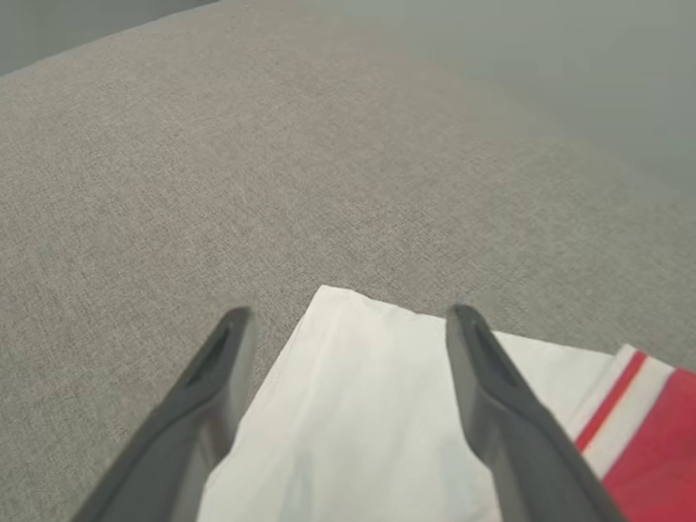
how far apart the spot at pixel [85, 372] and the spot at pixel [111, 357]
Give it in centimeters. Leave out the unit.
1.1

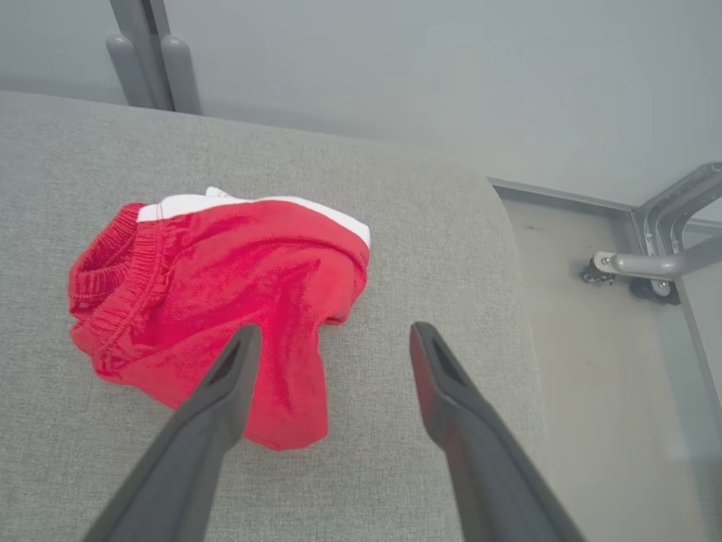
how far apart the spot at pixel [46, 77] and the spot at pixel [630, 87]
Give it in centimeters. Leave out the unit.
93.2

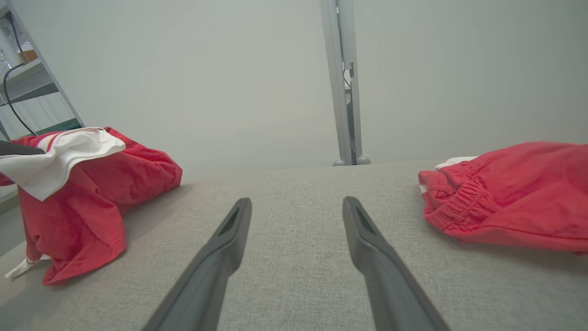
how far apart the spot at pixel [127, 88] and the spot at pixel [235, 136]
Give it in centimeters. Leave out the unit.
39.7

